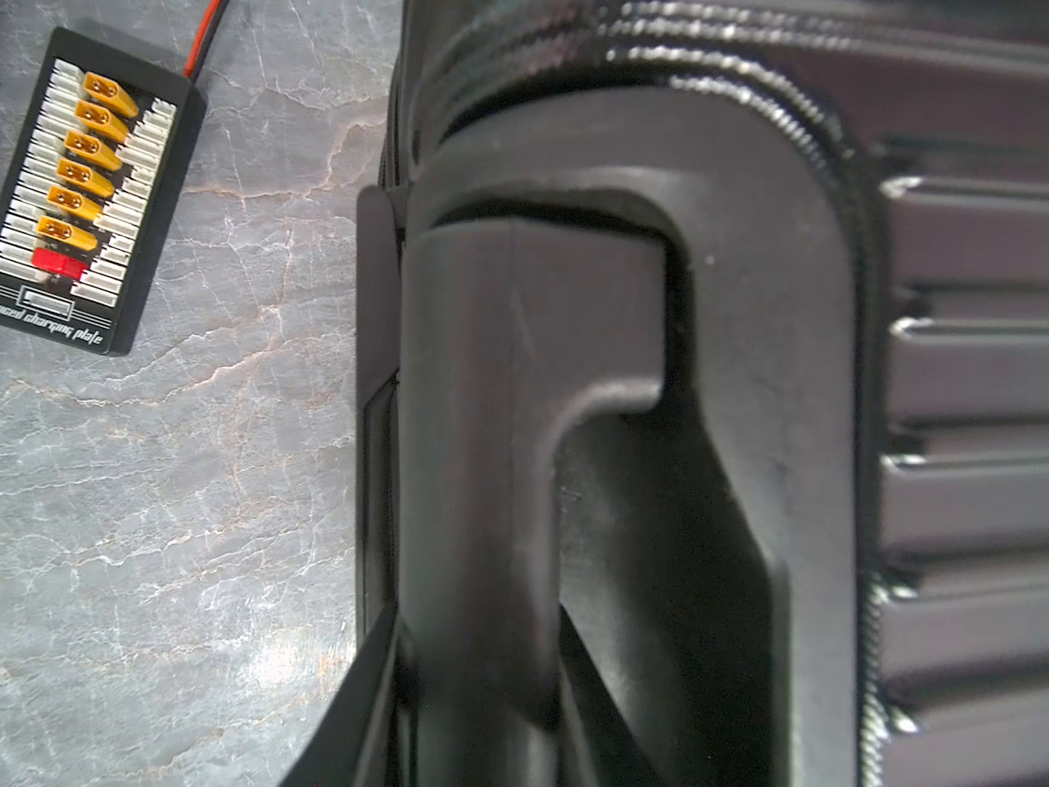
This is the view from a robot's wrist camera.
What's the distance to the small charging board at column 72, row 247 from the camera position? 21.9 centimetres
How long is the small charging board at column 72, row 247 at its longest point? 13.9 centimetres
